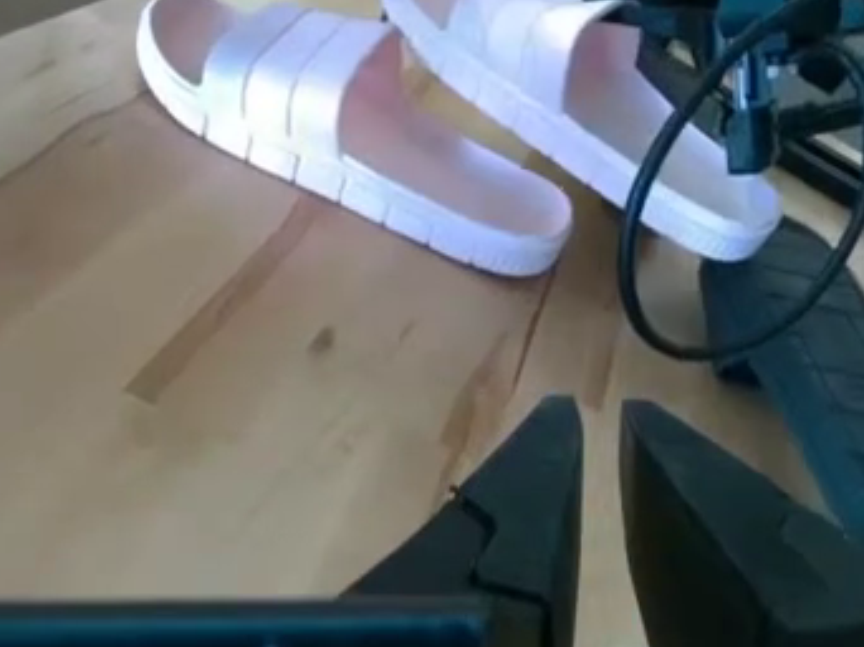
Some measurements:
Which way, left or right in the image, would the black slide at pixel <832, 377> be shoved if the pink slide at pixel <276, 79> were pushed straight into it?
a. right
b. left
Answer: a
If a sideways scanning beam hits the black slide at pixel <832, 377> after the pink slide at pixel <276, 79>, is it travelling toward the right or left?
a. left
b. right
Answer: b
